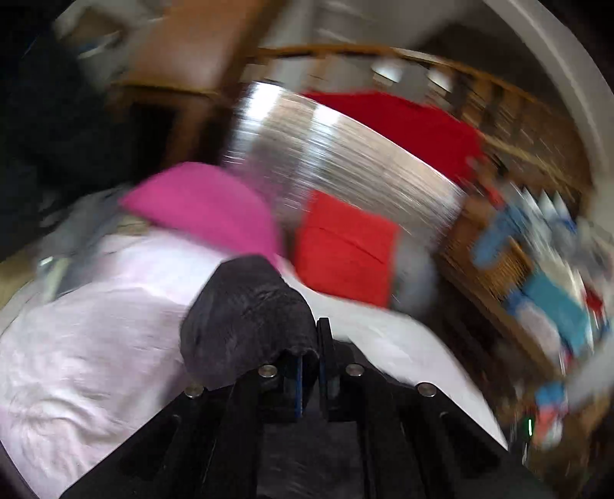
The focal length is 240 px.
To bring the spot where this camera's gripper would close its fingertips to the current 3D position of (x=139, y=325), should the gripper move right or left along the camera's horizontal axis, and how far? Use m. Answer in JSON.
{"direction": "left", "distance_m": 0.301}

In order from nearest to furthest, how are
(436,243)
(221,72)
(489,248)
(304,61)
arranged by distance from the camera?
1. (221,72)
2. (489,248)
3. (304,61)
4. (436,243)

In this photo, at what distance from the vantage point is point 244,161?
88.3 centimetres

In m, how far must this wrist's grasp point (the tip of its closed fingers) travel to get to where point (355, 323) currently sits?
0.545

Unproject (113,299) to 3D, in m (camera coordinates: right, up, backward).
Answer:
(-0.388, -0.071, -0.352)

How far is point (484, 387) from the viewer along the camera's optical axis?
0.707m

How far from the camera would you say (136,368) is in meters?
0.261

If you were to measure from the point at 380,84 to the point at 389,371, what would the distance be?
1.204 meters

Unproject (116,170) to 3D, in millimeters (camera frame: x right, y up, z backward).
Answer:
(-453, 225, -395)

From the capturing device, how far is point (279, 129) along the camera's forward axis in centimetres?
83.6

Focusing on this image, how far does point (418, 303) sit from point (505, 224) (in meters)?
0.734

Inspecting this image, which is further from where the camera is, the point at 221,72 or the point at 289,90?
the point at 289,90

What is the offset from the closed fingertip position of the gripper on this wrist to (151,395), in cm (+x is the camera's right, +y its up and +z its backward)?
(-21.4, -14.8, -10.5)

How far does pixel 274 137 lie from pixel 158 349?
2.800 feet

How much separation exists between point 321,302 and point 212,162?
2.332 ft

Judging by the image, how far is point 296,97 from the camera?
774mm

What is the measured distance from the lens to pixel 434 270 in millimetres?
1152

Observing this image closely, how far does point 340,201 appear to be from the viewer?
3.141ft

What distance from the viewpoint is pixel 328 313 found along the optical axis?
62.4cm

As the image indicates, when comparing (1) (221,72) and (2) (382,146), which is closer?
(1) (221,72)

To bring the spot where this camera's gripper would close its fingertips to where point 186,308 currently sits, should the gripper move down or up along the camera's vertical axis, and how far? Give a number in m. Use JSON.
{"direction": "down", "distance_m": 0.058}

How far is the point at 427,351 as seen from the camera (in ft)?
2.143

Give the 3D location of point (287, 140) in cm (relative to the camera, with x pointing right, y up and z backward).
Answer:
(-7.3, 50.1, -86.1)

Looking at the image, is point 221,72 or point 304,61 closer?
point 221,72

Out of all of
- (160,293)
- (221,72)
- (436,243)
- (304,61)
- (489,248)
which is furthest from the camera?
(436,243)

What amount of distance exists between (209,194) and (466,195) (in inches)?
39.51

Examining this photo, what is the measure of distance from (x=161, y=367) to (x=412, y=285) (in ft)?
3.986
